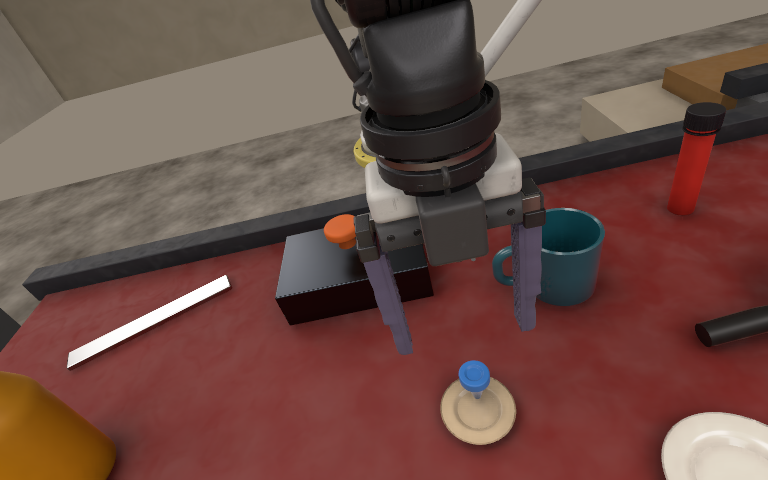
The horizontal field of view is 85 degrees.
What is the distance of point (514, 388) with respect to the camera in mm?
389

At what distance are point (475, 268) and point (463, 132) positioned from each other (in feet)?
1.164

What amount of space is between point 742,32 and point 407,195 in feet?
13.024

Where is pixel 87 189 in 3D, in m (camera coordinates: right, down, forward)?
(-2.379, -0.405, 3.372)

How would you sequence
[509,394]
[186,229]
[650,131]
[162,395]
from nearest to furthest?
[509,394] → [162,395] → [650,131] → [186,229]

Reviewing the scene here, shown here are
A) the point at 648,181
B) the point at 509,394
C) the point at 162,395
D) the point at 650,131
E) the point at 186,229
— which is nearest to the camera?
the point at 509,394

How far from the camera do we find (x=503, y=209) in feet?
0.749

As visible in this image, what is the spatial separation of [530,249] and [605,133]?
2.119 metres

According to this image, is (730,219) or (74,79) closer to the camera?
(730,219)

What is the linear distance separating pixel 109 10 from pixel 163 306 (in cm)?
700.4

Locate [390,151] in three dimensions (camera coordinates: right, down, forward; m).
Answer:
(0.003, -0.041, 0.195)

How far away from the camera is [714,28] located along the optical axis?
3111 mm

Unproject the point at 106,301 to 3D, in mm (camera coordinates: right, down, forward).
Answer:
(-422, 93, 638)

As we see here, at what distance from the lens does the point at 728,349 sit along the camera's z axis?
0.373m

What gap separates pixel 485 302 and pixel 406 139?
1.077ft

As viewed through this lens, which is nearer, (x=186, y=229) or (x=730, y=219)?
(x=730, y=219)

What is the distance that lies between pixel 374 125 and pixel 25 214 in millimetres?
4117

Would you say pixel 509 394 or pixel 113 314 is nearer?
pixel 509 394

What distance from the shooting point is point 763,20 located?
9.933 ft

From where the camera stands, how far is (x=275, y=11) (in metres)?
5.897

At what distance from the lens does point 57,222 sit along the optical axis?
3.001 m

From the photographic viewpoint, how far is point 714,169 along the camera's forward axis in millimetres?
566

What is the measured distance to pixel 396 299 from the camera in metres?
0.280
